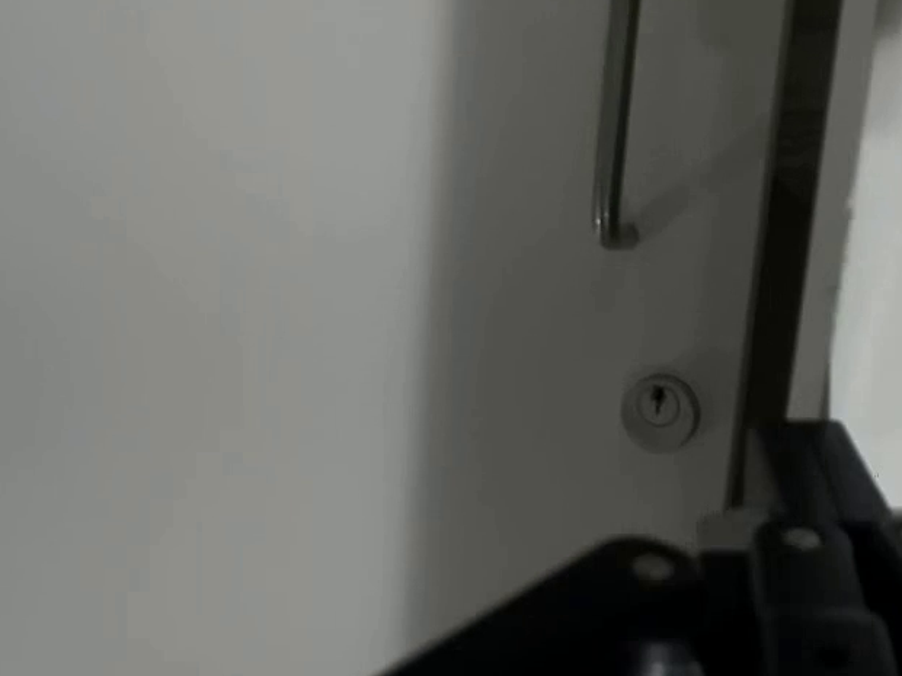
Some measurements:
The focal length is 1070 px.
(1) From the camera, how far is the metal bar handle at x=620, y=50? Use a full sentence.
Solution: Seen from the camera, the metal bar handle at x=620, y=50 lies at a depth of 29.7 cm.
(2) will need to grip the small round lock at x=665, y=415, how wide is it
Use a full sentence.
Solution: The small round lock at x=665, y=415 measures 2.4 cm across.
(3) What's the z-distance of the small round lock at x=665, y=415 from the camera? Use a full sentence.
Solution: Along the camera's viewing axis, the small round lock at x=665, y=415 is 32.4 cm out.
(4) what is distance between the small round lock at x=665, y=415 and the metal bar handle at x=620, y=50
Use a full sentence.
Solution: The small round lock at x=665, y=415 and the metal bar handle at x=620, y=50 are 10.7 cm apart.
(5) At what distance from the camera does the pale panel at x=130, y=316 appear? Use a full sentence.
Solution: The pale panel at x=130, y=316 sits 36.1 cm from the camera.
